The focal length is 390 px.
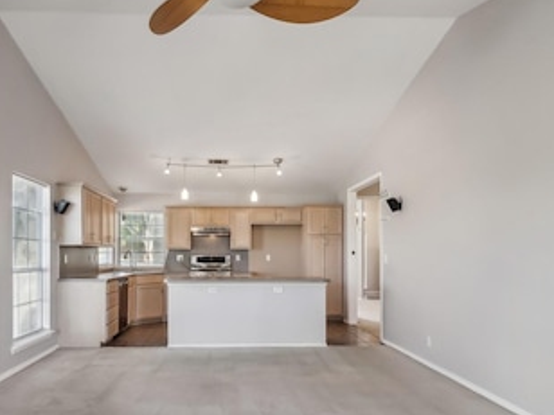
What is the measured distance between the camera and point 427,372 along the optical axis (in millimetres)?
3913

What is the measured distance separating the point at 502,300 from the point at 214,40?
347cm

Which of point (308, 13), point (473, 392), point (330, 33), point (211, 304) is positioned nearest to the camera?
point (308, 13)

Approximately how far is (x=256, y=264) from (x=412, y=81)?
4.34 metres

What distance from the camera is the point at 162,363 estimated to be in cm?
392

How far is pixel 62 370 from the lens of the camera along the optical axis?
11.5 feet

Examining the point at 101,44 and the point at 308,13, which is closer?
the point at 308,13

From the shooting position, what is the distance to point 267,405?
2.90 meters

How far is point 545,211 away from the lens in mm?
2962

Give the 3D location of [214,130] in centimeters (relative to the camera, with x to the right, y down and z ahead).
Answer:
(-92, -99, 543)

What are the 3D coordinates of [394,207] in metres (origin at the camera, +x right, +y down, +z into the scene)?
(1.36, 0.07, 4.97)

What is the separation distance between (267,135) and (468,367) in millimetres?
3746

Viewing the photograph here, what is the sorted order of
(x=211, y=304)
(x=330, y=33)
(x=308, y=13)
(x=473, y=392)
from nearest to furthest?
(x=308, y=13) < (x=473, y=392) < (x=330, y=33) < (x=211, y=304)

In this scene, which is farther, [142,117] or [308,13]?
[142,117]

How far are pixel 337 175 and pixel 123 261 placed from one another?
14.4ft

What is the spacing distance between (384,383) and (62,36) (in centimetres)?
450

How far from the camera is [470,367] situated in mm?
3503

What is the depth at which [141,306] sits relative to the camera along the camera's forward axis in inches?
257

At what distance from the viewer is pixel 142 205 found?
7424mm

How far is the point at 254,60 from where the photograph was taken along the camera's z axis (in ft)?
14.2

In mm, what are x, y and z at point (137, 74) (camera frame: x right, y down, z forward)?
(-1577, -1408, 4319)

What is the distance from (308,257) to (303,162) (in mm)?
1824

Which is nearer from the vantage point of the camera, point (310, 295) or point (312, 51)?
point (312, 51)
